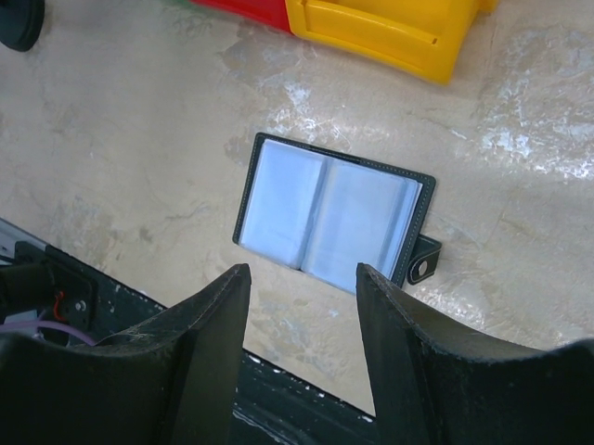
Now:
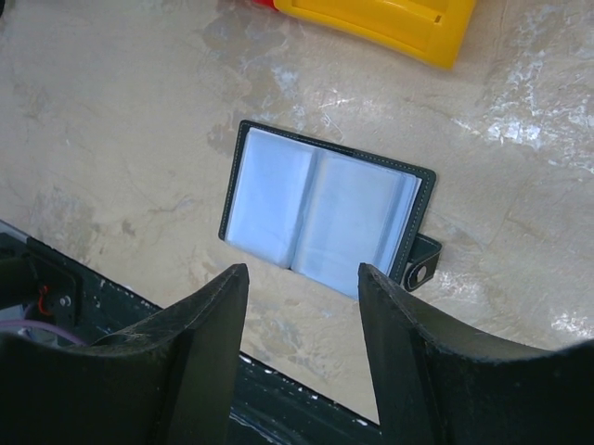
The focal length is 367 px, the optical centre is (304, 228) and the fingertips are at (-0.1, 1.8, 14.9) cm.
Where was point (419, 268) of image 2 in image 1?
[420, 263]
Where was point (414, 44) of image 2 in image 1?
[414, 62]
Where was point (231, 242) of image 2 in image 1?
[244, 245]
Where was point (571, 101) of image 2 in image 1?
[554, 113]
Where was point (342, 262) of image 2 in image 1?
[348, 262]
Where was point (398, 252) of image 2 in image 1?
[401, 252]
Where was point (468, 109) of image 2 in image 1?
[464, 121]
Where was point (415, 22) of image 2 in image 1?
[415, 44]
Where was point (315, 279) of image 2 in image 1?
[323, 279]
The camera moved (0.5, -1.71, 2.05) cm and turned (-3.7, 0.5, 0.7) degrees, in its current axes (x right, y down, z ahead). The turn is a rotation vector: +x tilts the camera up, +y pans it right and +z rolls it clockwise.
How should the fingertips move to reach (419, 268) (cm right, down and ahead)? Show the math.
Same point in image 1: (420, 263)
Lens distortion: small
Without the rotation = (420, 263) rotated by (3.7, -0.5, -0.7) degrees = (416, 238)
Disparity in y = 238 - 268 = -30 px
Pixels from centre = 238 - 228 = 10 px
Depth = (focal length * move down - pixels from centre * move ahead) / disparity = (367 * (-1.71) - 10 * 2.05) / (-30) = (-627.57 - 20.5) / (-30) = -648.07 / (-30) = 21.6 cm
Right of the camera = (x - centre x) * depth / focal length = (419 - 304) * 21.6 / 367 = 6.8 cm
Down from the camera = (y - centre y) * depth / focal length = (268 - 228) * 21.6 / 367 = 2.4 cm
From the fingertips = (right, down, depth) - fingertips = (6.8, 2.4, 21.6) - (-0.1, 1.8, 14.9) = (6.9, 0.6, 6.7) cm
Would closing now pinch that exact spot? no
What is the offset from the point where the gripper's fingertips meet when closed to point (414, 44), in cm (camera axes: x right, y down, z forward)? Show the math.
Same point in image 1: (414, 62)
Lens distortion: small
Without the rotation = (414, 62) rotated by (3.7, -0.5, -0.7) degrees = (412, 32)
Disparity in y = 32 - 44 = -12 px
Pixels from centre = 32 - 228 = -196 px
Depth = (focal length * move down - pixels from centre * move ahead) / disparity = (367 * (-1.71) - (-196) * 2.05) / (-12) = (-627.57 - (-401.8)) / (-12) = -225.77 / (-12) = 18.8 cm
Right of the camera ~ 5.7 cm
Down from the camera ~ -9.6 cm
From the fingertips = (right, down, depth) - fingertips = (5.7, -9.6, 18.8) - (-0.1, 1.8, 14.9) = (5.8, -11.4, 3.9) cm
Would closing now pinch that exact spot? no
